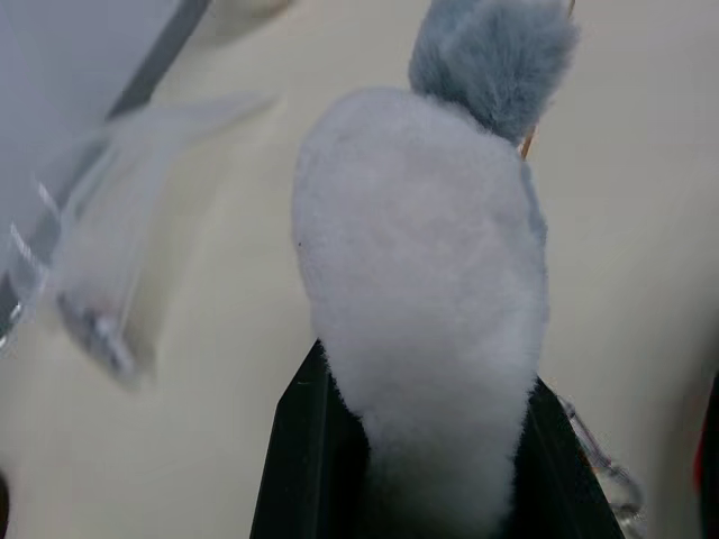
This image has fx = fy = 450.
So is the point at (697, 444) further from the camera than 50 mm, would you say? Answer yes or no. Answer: yes
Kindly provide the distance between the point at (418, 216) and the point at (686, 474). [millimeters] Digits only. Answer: 105
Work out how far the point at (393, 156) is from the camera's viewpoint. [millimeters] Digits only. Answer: 62
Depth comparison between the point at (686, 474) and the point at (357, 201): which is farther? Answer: point at (686, 474)
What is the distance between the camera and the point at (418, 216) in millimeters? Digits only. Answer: 59
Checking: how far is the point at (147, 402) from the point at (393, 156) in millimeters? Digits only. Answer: 223
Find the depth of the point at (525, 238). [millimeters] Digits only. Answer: 61
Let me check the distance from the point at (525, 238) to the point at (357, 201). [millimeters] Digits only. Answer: 24
